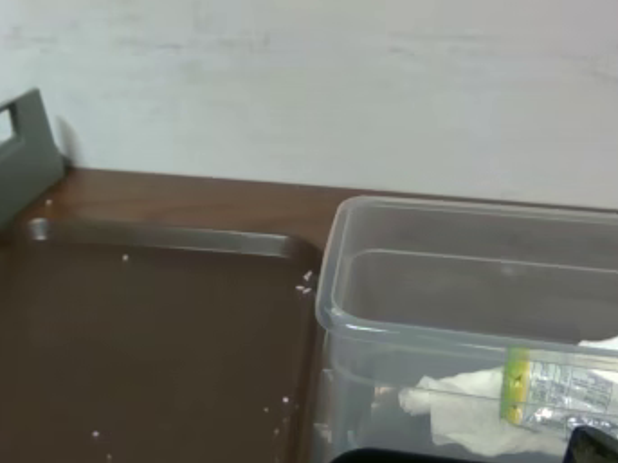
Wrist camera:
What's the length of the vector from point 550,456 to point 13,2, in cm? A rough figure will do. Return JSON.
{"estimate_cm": 62}
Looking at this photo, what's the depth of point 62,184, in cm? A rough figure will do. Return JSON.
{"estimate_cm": 62}
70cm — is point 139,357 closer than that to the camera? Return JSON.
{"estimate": true}
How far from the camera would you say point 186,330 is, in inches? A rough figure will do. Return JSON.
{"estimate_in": 15}
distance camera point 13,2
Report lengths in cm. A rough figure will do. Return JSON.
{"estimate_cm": 59}
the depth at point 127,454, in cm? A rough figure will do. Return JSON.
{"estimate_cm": 29}
